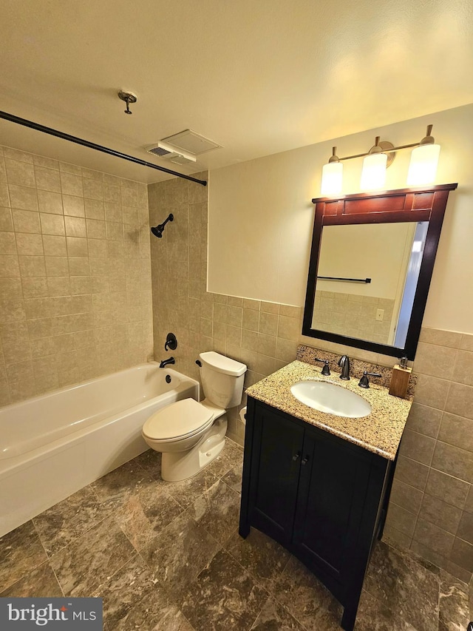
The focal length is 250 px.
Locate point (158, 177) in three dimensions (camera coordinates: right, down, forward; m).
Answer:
(-0.68, -1.21, 2.19)

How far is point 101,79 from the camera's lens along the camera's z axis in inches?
39.3

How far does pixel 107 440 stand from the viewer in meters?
1.79

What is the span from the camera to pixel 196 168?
1.93 metres

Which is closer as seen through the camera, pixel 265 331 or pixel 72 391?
pixel 265 331

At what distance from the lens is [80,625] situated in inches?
41.0

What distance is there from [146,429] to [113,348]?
1.13 meters

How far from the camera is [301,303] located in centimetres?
163

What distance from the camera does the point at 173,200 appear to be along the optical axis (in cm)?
224

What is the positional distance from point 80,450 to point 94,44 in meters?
2.04

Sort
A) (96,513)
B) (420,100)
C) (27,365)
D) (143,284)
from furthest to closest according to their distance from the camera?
(143,284) → (27,365) → (96,513) → (420,100)

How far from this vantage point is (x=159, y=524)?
1484mm

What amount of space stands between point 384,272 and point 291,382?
0.76 metres

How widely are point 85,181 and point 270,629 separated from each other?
298 cm

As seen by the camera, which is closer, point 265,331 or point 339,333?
point 339,333

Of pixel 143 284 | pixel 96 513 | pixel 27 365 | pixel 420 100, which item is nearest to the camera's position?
pixel 420 100

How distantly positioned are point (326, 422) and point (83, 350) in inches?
85.1

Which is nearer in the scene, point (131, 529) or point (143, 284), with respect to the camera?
point (131, 529)

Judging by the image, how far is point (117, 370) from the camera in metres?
2.54

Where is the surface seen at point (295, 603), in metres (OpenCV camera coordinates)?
(0.27, 1.33, 1.16)

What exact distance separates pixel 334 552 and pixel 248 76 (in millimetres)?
1968

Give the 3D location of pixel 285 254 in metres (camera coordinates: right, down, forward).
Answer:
(0.32, -0.40, 1.65)

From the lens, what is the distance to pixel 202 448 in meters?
2.01
